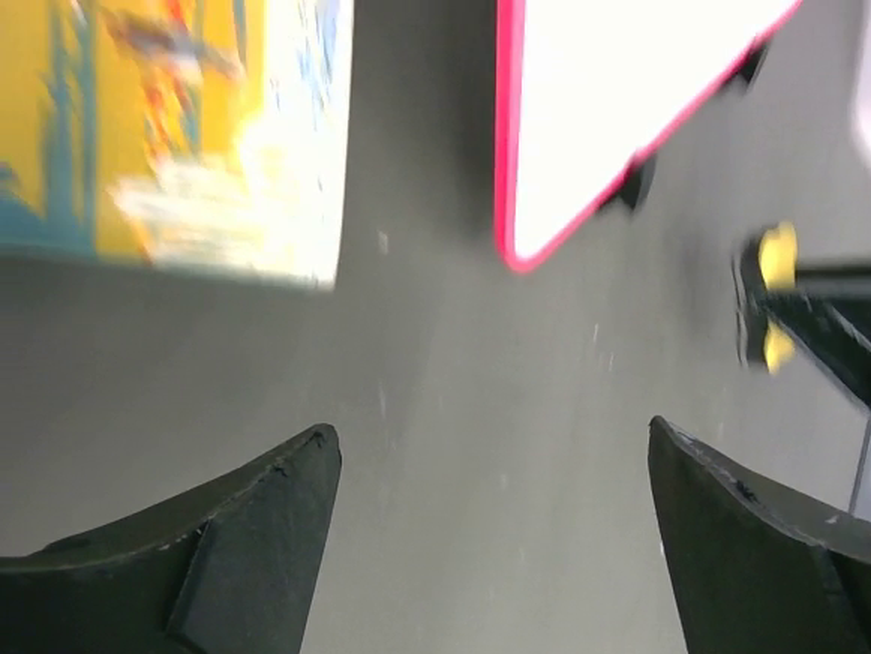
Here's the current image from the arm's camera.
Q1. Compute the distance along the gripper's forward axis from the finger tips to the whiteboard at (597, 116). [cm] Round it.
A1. 14 centimetres

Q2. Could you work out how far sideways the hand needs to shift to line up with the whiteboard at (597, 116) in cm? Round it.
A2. right: 4 centimetres

